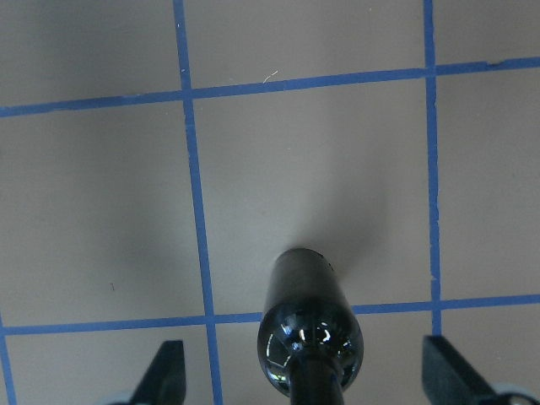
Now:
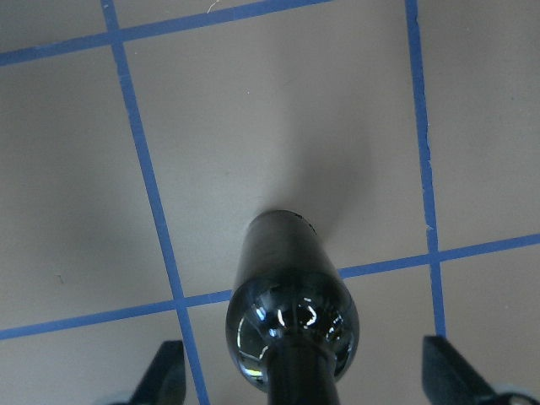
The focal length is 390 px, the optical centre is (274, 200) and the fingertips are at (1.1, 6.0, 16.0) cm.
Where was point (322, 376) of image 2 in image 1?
[332, 385]
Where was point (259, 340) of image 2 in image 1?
[284, 351]
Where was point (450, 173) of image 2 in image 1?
[456, 233]
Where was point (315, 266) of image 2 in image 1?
[332, 298]
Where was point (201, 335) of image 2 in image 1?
[223, 349]
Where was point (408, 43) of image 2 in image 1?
[426, 121]
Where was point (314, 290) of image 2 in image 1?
[330, 317]
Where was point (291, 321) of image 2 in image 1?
[310, 338]
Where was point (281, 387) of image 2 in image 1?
[301, 389]
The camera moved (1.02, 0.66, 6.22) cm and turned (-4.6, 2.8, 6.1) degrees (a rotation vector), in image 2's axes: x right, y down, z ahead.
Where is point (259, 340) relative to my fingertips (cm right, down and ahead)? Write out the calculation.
In image 1: (284, 351)
Lens distortion: small
Corrected for the turn = (284, 351) rotated by (4.6, -2.8, -6.1) degrees = (279, 315)
Parallax in y = 315 - 340 = -25 px
Pixels from centre = 315 - 200 = 115 px
Depth = (focal length · move down - pixels from centre · move ahead) / parallax = (390 · 0.66 - 115 · 6.22) / (-25) = (257.4 - 715.3) / (-25) = -457.9 / (-25) = 18.3 cm
Right of the camera = (x - centre x) · depth / focal length = (259 - 274) · 18.3 / 390 = -0.7 cm
Down from the camera = (y - centre y) · depth / focal length = (340 - 200) · 18.3 / 390 = 6.6 cm
Offset = (right, down, depth) - fingertips = (-0.7, 6.6, 18.3) - (1.1, 6.0, 16.0) = (-1.8, 0.6, 2.3) cm
Between the fingers? no
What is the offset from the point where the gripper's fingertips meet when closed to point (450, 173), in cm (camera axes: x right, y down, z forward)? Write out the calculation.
In image 1: (456, 233)
Lens distortion: small, but the parallax is too slight for a reliable depth
Depth by eye ≈ 34.5 cm
Right of the camera = (x - centre x) · depth / focal length = (450 - 274) · 34.5 / 390 = 15.6 cm
Down from the camera = (y - centre y) · depth / focal length = (173 - 200) · 34.5 / 390 = -2.4 cm
Offset = (right, down, depth) - fingertips = (15.6, -2.4, 34.5) - (1.1, 6.0, 16.0) = (14.5, -8.4, 18.5) cm
Between the fingers? no
